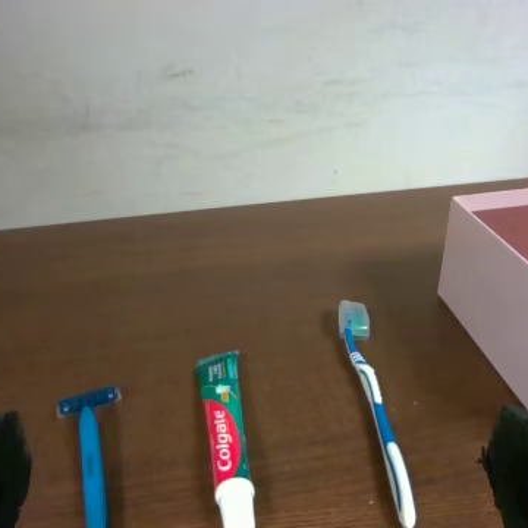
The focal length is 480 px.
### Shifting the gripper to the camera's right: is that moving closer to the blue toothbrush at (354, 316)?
yes

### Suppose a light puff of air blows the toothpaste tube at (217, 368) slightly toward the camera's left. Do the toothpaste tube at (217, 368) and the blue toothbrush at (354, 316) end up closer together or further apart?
further apart

